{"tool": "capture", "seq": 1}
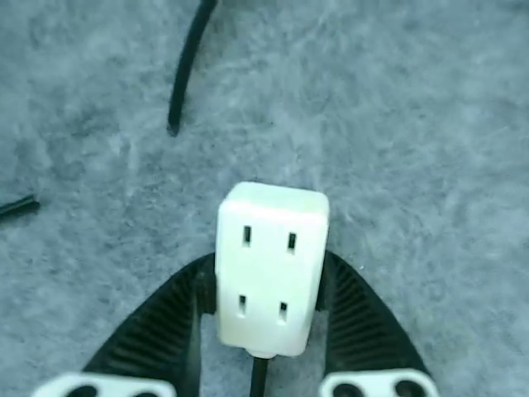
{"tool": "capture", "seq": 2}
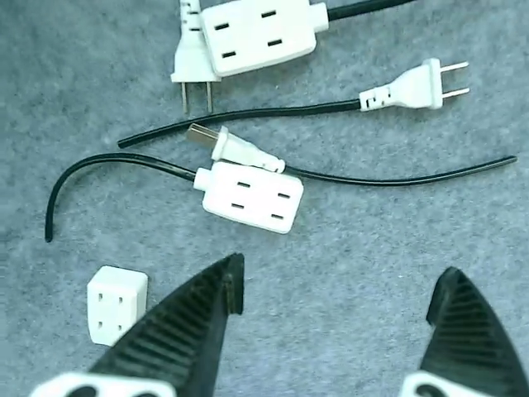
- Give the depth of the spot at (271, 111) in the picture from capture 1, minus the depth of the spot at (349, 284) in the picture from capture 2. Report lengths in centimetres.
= -12.3
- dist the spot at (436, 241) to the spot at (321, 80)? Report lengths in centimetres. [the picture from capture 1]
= 6.8
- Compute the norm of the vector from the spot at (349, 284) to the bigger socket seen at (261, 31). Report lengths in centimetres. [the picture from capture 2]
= 15.7
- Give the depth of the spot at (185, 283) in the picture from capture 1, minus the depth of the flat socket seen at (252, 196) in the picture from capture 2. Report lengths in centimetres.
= -9.1
